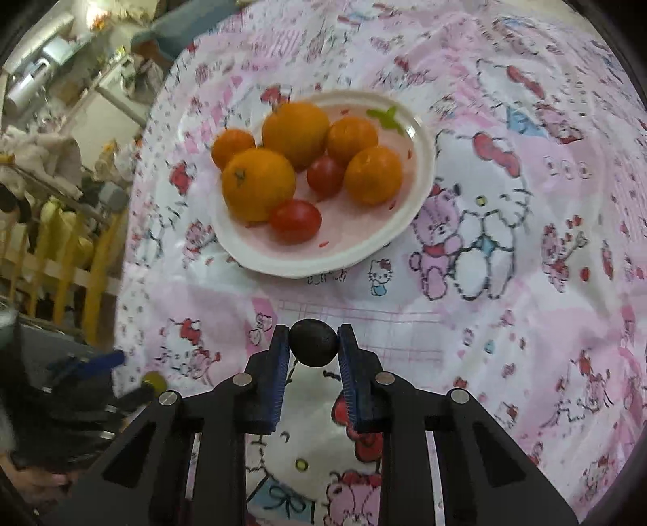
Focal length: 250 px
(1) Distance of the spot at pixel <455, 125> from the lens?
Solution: 6.2 in.
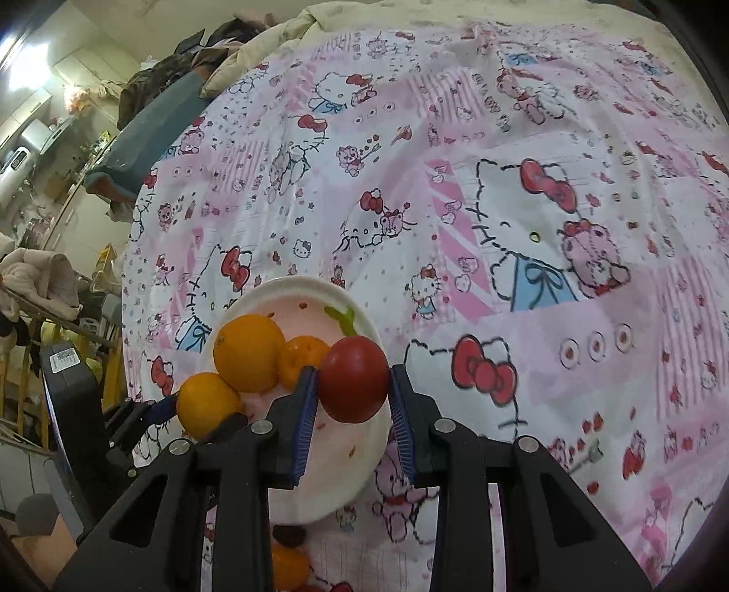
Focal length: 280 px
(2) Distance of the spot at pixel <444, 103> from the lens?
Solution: 9.5 in.
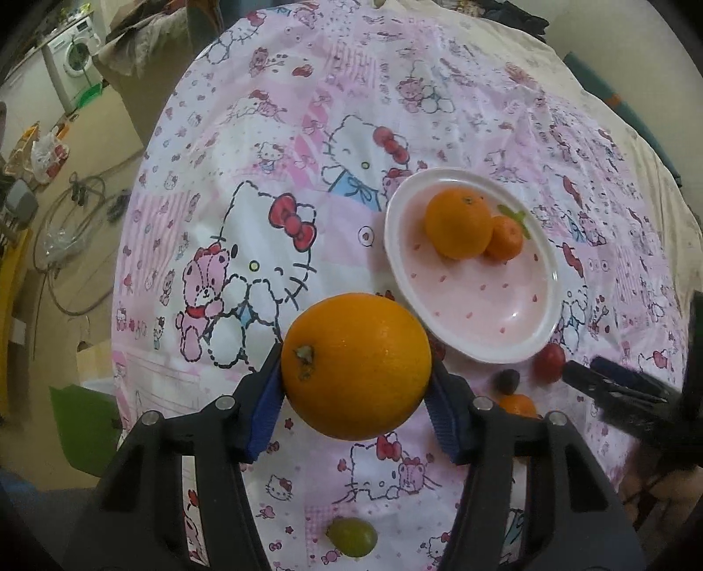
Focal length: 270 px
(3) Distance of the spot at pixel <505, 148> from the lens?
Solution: 12.1 in.
